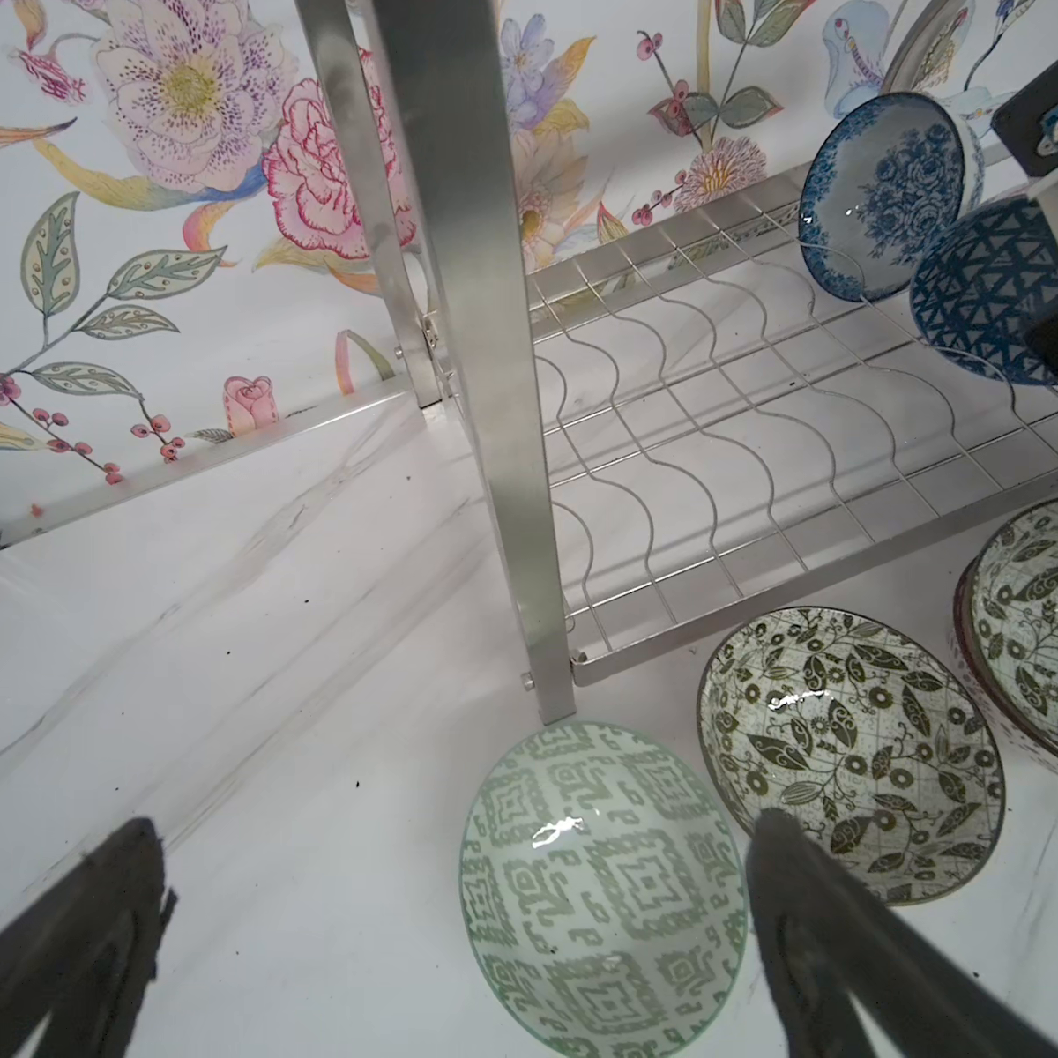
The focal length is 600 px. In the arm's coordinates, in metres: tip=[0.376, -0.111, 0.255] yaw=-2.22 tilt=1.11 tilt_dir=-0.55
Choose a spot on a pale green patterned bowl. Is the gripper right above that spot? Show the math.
Pale green patterned bowl: at (603, 898)
Spot straight below the gripper: (551, 935)
Error right in the picture ≈ 0.026 m
Error up in the picture ≈ 0.014 m
Picture right, in the arm's axes = (cos(yaw), sin(yaw)) = (cos(-2.22), sin(-2.22)) = (-0.605, -0.797)
Picture up, in the arm's axes = (-sin(yaw), cos(yaw)) = (0.797, -0.605)
Move = error right × picture right + error up × picture up = 0.026 × (-0.605, -0.797) + 0.014 × (0.797, -0.605) = (-0.005, -0.029) m
Target = tip + move = (0.376, -0.111) + (-0.005, -0.029) = (0.371, -0.140) m
Distance to move = √((-0.005)² + (-0.029)²) = 0.029 m
Lined up (within 0.02 m)? 0.029 ≥ 0.02, so no
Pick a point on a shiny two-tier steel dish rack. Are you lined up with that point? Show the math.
Shiny two-tier steel dish rack: at (716, 429)
Spot straight below the gripper: (551, 935)
Error right in the picture ≈ 0.135 m
Error up in the picture ≈ 0.252 m
Picture right, in the arm's axes = (cos(yaw), sin(yaw)) = (cos(-2.22), sin(-2.22)) = (-0.605, -0.797)
Picture up, in the arm's axes = (-sin(yaw), cos(yaw)) = (0.797, -0.605)
Move = error right × picture right + error up × picture up = 0.135 × (-0.605, -0.797) + 0.252 × (0.797, -0.605) = (0.119, -0.260) m
Target = tip + move = (0.376, -0.111) + (0.119, -0.260) = (0.495, -0.371) m
Distance to move = √(0.119² + (-0.260)²) = 0.286 m
Lined up (within 0.02 m)? 0.286 ≥ 0.02, so no
